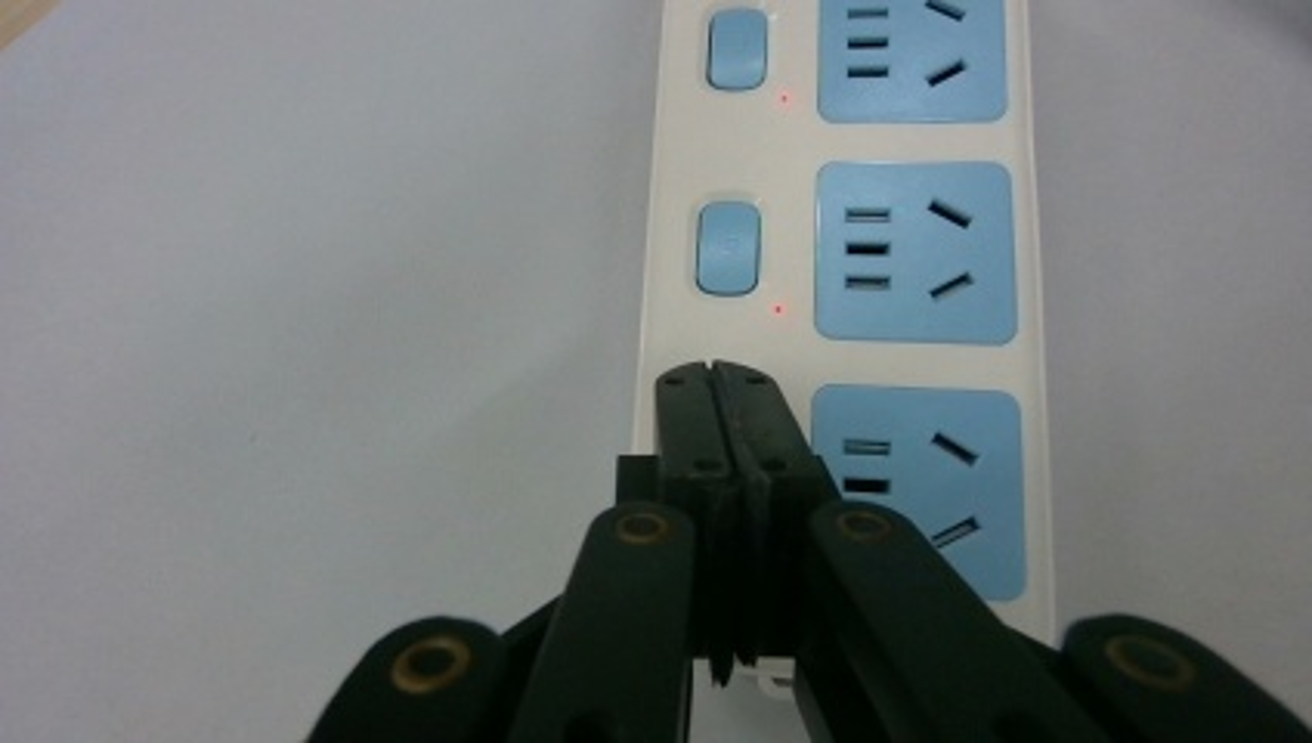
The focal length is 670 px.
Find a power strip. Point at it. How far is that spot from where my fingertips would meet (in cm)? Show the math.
Where the fingertips would meet: at (713, 416), depth ≈ 11.4 cm
Power strip: at (846, 218), depth ≈ 12.4 cm
Ahead = object depth − fingertip depth = 12.4 − 11.4 = 1.0 cm
Right of the fingertips ≈ 2.6 cm
Down from the fingertips ≈ -3.6 cm
Total distance = √(ahead² + right² + down²) = √(1.0² + 2.6² + (-3.6)²) = 4.6 cm
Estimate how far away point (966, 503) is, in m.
0.112
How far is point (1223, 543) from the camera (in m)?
0.132
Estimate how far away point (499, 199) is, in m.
0.168
